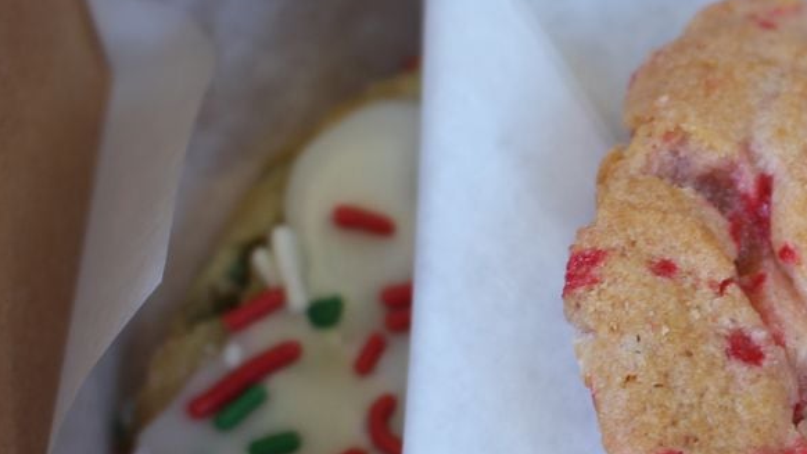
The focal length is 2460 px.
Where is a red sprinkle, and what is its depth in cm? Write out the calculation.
Position in the image: (244, 376)
Edges: (187, 413), (301, 343)
Span in pixels = √((301 - 187)² + (413 - 343)²) = 134 px
Actual span ≈ 1.3 cm
Distance from the camera = focal length · actual span / span in pixels = 2460 · 1.3 / 134 = 23.9 cm
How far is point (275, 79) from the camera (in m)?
0.258
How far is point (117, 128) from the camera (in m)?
0.239
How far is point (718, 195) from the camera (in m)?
0.209
